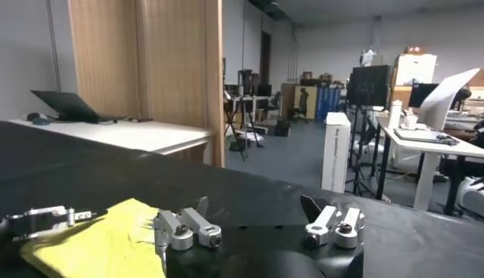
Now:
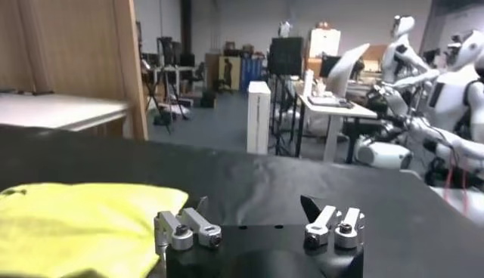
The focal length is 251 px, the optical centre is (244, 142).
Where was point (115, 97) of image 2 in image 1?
[199, 125]
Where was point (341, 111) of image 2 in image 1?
[439, 147]
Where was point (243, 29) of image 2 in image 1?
[321, 59]
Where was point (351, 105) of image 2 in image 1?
[453, 141]
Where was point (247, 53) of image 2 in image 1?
[325, 82]
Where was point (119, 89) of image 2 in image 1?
[204, 118]
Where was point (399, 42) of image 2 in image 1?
out of view
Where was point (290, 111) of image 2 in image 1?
[372, 143]
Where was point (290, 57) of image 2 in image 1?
[374, 87]
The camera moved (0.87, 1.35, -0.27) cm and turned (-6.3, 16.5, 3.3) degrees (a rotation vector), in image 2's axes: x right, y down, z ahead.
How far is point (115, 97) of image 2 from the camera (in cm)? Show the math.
Match in image 1: (199, 125)
Lens distortion: small
Corrected for the turn = (199, 125) rotated by (6.3, -16.5, -3.3) degrees = (115, 99)
Shift in y = 99 - 97 = 2 px, too small to triangulate
Depth: about 161.0 cm
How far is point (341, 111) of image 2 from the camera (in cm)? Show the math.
Match in image 1: (439, 147)
Lens distortion: small
Corrected for the turn = (439, 147) rotated by (6.3, -16.5, -3.3) degrees = (342, 113)
Shift in y = 113 - 111 = 2 px, too small to triangulate
Depth: about 137.1 cm
